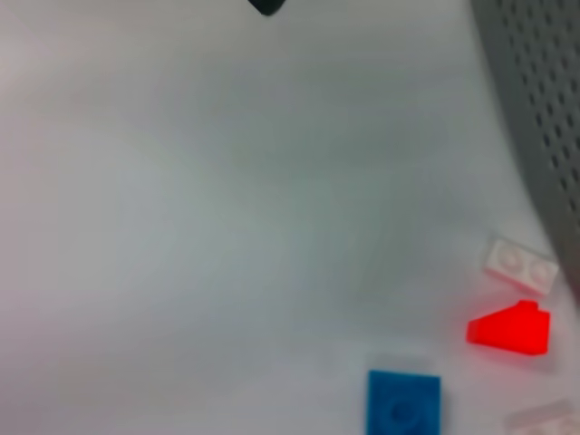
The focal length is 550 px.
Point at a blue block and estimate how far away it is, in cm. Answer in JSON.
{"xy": [403, 402], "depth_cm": 25.6}
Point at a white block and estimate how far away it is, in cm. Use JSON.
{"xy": [519, 263], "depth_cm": 27.8}
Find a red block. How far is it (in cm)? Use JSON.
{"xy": [510, 329], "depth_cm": 25.9}
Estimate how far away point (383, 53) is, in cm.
30.9
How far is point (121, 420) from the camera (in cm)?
25.3
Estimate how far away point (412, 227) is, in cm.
28.2
